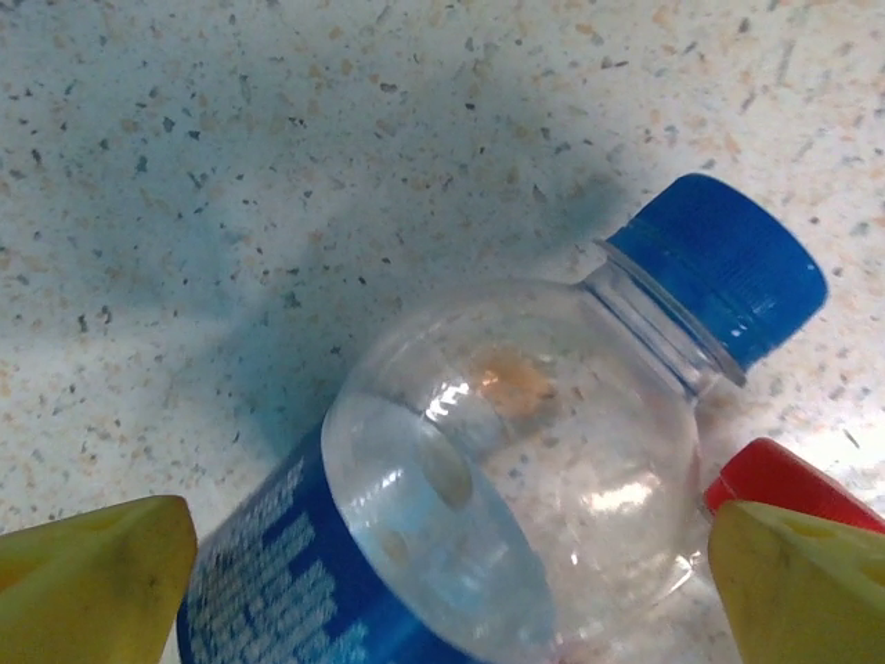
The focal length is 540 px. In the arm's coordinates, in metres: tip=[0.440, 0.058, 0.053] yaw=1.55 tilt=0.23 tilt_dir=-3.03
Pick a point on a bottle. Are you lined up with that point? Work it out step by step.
Bottle: pixel (354, 552)
Going straight down, the gripper lands at: (449, 529)
Error right in the picture ≈ -0.012 m
Error up in the picture ≈ 0.007 m (measured parallel to the ground, though from here the point appears below the landing spot)
Picture right, in the arm's axes = (cos(yaw), sin(yaw)) = (cos(1.55), sin(1.55)) = (0.021, 1.000)
Picture up, in the arm's axes = (-sin(yaw), cos(yaw)) = (-1.000, 0.021)
Move = error right * picture right + error up * picture up = -0.012 * (0.021, 1.000) + 0.007 * (-1.000, 0.021) = (-0.007, -0.012) m
Goal = tip + move = (0.440, 0.058) + (-0.007, -0.012) = (0.433, 0.046) m
Length of the move = sqrt((-0.007)^2 + (-0.012)^2) = 0.014 m
Lined up (within 0.02 m)? 0.014 < 0.02, so yes
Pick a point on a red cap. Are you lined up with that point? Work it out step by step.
Red cap: pixel (764, 473)
Going straight down, the gripper lands at: (449, 529)
Error right in the picture ≈ 0.061 m
Error up in the picture ≈ 0.003 m
Picture right, in the arm's axes = (cos(yaw), sin(yaw)) = (cos(1.55), sin(1.55)) = (0.021, 1.000)
Picture up, in the arm's axes = (-sin(yaw), cos(yaw)) = (-1.000, 0.021)
Move = error right * picture right + error up * picture up = 0.061 * (0.021, 1.000) + 0.003 * (-1.000, 0.021) = (-0.002, 0.061) m
Goal = tip + move = (0.440, 0.058) + (-0.002, 0.061) = (0.438, 0.119) m
Length of the move = sqrt((-0.002)^2 + 0.061^2) = 0.061 m
Lined up (within 0.02 m)? 0.061 >= 0.02, so no
